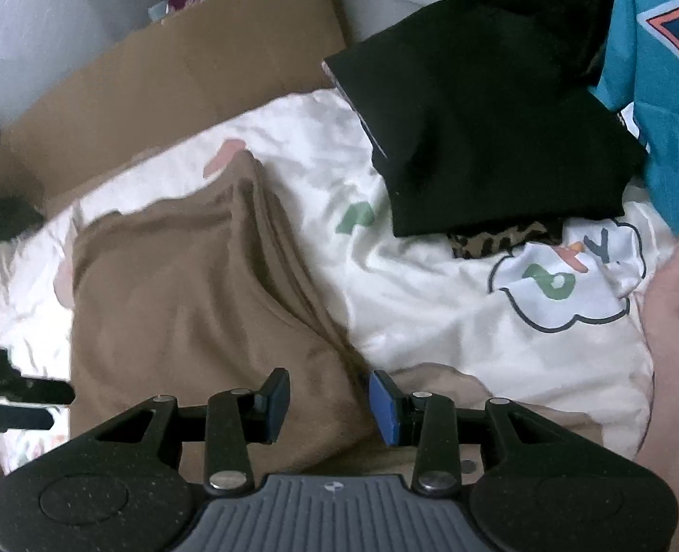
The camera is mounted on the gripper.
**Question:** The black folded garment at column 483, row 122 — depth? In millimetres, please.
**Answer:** 245

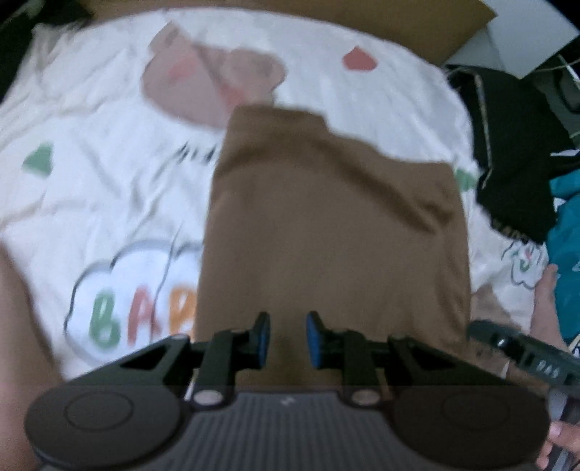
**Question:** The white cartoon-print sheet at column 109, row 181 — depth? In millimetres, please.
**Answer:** 215

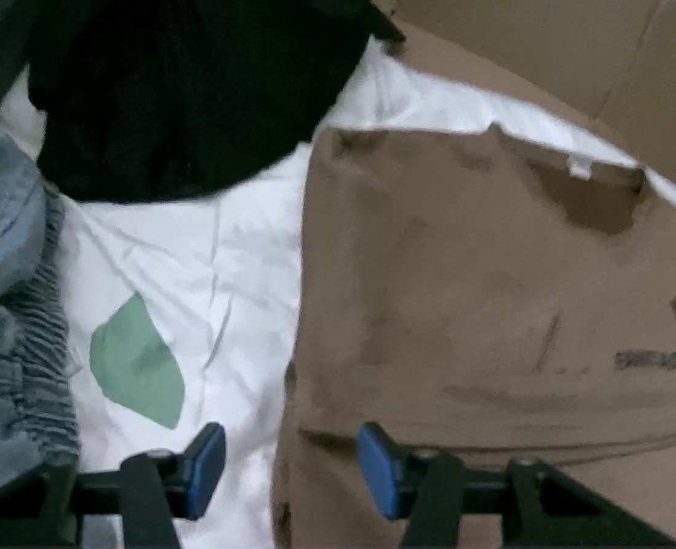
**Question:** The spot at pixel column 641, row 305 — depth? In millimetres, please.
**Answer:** 326

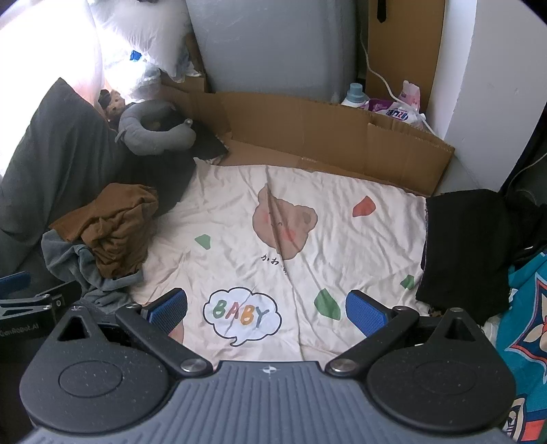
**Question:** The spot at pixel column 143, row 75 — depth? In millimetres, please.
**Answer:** 666

